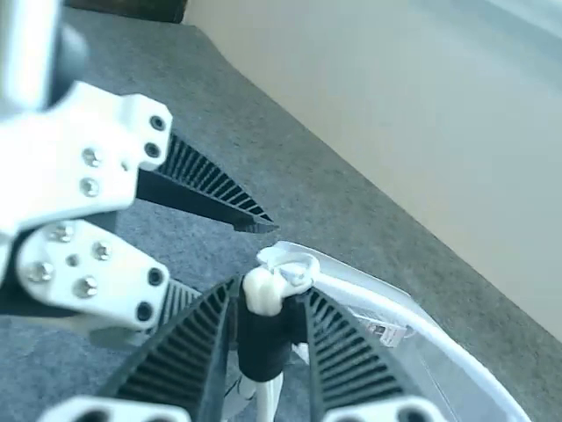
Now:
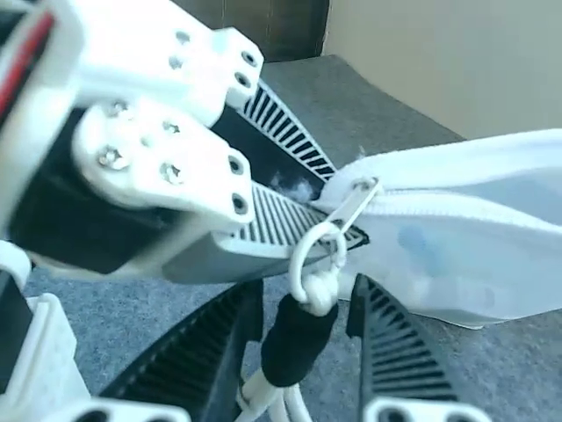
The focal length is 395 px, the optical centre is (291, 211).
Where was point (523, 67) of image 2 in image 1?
[357, 83]
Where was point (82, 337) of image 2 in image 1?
out of view
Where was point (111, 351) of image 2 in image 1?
out of view
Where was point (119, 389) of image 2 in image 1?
on the gripper
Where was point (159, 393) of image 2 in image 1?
on the gripper
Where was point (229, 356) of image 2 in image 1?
on the gripper
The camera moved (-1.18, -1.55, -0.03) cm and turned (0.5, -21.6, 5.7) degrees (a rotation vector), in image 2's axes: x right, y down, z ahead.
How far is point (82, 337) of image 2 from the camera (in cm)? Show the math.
Match in image 1: out of view, so can't triangulate
Depth by eye ~ 25.6 cm
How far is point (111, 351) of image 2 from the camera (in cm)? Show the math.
Match in image 1: out of view, so can't triangulate
Depth by eye ~ 25.1 cm
